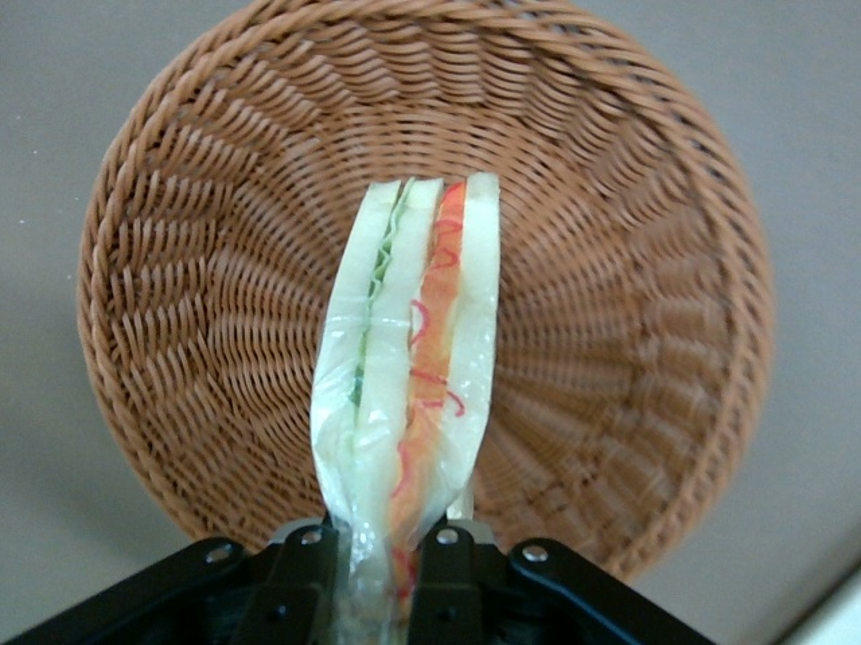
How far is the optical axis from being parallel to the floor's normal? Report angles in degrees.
around 16°

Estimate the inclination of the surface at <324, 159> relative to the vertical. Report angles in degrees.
around 89°

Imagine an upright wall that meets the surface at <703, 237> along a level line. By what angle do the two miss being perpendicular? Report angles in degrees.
around 65°

